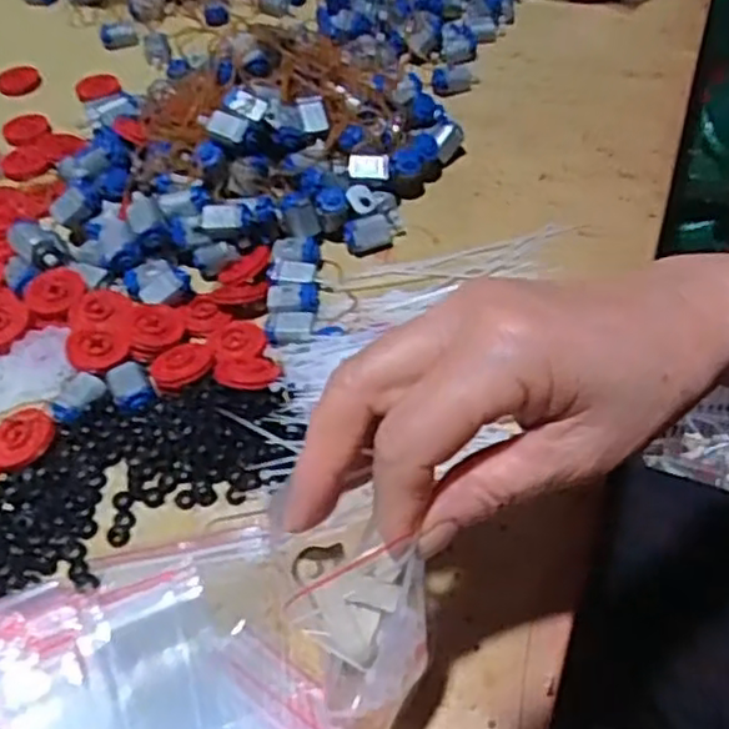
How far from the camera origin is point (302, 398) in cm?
41.4

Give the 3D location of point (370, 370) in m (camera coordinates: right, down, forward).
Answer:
(0.002, 0.002, 0.250)

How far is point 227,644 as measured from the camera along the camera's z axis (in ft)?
1.171

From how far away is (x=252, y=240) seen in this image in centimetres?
49.0

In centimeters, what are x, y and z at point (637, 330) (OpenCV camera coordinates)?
(8.2, -1.0, 24.0)

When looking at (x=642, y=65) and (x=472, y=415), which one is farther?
(x=642, y=65)

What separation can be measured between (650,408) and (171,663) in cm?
22.9

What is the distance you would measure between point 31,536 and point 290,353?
0.482ft

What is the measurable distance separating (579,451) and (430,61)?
1.522 ft

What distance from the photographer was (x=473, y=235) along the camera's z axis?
0.514 m

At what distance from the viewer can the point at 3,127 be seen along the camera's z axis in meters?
0.608

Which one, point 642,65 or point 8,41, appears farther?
point 8,41

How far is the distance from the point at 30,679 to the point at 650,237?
0.397 meters

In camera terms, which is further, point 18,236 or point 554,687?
point 18,236

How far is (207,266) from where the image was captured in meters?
0.493

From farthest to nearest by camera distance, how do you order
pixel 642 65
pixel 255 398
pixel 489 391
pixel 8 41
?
pixel 8 41, pixel 642 65, pixel 255 398, pixel 489 391

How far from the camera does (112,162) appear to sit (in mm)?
515

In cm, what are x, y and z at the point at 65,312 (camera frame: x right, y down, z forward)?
(-16.6, -2.9, 47.7)

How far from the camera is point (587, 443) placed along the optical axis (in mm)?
242

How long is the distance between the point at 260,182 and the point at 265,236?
1.51 inches

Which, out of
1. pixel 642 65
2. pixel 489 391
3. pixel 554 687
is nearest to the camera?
pixel 489 391

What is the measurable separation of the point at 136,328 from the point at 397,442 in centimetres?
25.9

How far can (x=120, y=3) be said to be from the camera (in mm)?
725
